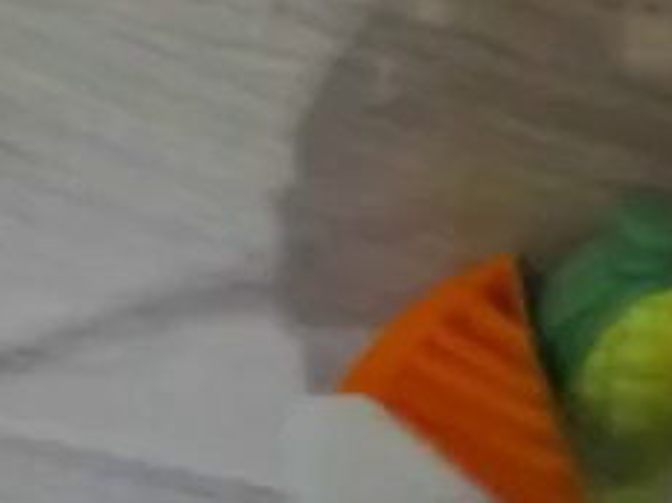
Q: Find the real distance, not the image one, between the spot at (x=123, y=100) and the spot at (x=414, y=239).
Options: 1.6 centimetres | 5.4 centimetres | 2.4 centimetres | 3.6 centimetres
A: 5.4 centimetres
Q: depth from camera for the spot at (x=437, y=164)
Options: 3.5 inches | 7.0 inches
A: 7.0 inches
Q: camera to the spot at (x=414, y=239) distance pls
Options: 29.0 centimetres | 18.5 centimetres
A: 18.5 centimetres
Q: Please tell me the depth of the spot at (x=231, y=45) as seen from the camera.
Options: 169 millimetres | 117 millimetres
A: 169 millimetres
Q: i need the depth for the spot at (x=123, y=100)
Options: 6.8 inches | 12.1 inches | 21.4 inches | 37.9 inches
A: 6.8 inches
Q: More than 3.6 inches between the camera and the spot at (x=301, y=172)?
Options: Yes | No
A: Yes
